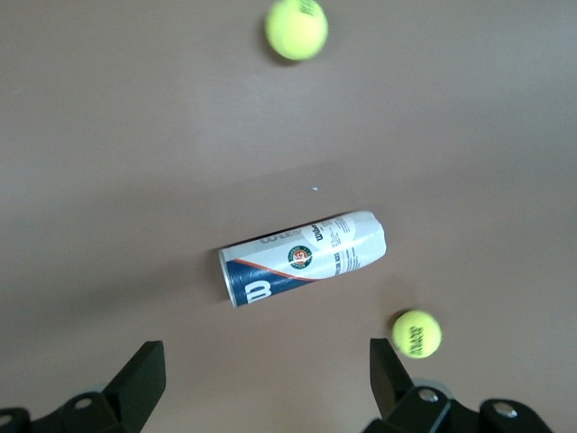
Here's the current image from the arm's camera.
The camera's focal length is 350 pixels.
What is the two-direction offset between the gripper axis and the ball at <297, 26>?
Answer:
Right: 2 centimetres, up: 24 centimetres.
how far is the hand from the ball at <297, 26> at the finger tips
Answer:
About 35 centimetres.
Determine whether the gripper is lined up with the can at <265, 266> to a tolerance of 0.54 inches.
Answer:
No.
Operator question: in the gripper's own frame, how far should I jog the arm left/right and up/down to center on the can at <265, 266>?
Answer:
Left: 2 centimetres, down: 3 centimetres.
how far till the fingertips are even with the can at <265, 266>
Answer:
About 25 centimetres.
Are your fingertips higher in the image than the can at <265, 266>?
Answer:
No.
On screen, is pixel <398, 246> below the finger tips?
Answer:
No.
